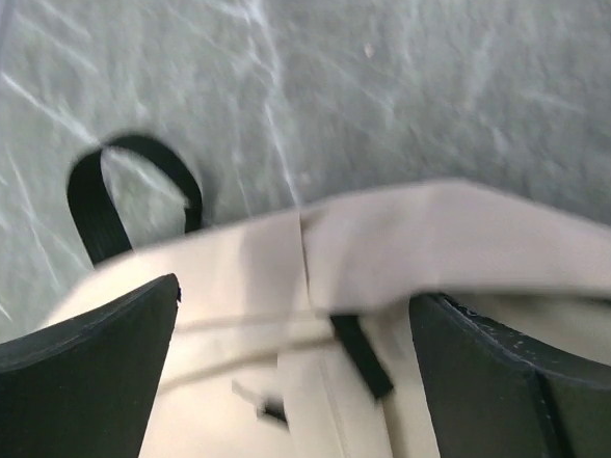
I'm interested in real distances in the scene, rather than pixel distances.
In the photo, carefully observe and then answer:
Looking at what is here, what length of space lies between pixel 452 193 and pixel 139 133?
0.201 metres

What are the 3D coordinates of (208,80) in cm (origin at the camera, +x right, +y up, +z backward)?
(-6.0, 9.1, -25.2)

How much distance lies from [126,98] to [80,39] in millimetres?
60

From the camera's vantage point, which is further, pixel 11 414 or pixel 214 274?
pixel 214 274

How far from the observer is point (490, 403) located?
0.265ft

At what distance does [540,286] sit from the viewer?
0.476 ft

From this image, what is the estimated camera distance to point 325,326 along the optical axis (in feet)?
0.603

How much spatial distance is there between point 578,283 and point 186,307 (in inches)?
6.74

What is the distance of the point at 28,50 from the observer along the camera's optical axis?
301 mm

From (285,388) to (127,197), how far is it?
16.5 centimetres

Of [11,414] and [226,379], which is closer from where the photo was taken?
[11,414]

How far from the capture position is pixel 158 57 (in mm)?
264

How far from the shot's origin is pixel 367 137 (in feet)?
0.720

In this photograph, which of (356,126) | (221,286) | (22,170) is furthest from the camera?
(22,170)

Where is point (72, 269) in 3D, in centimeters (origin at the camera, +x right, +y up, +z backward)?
(-16.3, -2.8, -28.3)

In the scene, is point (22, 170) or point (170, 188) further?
point (22, 170)

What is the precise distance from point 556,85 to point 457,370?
0.160m

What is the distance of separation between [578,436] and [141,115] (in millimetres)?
276

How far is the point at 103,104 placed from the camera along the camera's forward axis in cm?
27.7

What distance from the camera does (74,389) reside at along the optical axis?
3.31 inches

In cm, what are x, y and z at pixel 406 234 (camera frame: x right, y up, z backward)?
(4.2, -0.2, -16.9)

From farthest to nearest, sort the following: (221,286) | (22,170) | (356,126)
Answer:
(22,170)
(356,126)
(221,286)

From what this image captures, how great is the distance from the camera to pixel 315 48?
0.230 m
